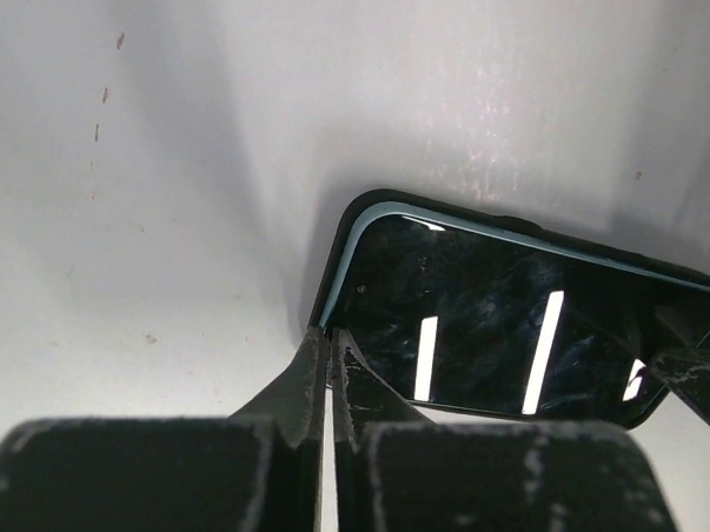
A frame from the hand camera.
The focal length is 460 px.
> If we only count the gripper's forward direction, how far is the phone from the fingertips in centimetres? Answer in JSON.
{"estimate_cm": 1.4}
> hmm, the phone... left of my hand or right? Answer in JSON.
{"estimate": "right"}
